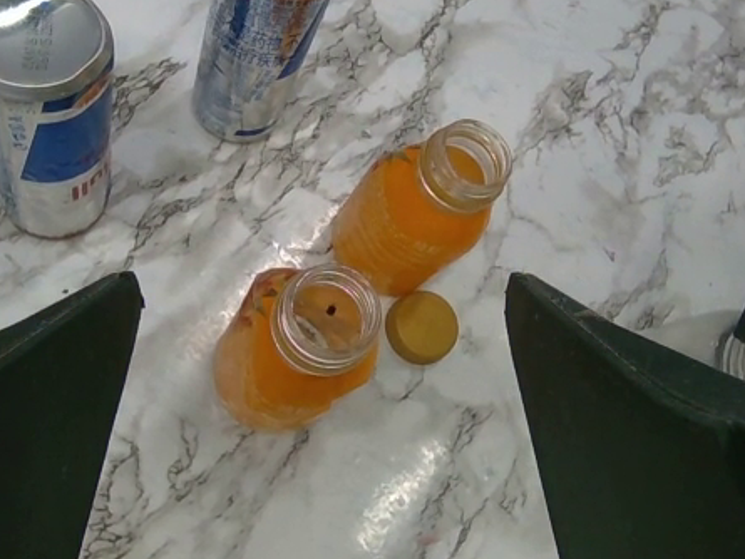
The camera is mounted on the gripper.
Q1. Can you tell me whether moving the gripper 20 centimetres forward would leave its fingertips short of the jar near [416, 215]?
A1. No

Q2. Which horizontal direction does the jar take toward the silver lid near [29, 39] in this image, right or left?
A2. Left

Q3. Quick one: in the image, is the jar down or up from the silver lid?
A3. Down

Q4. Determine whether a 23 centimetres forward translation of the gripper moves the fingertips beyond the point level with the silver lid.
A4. Yes

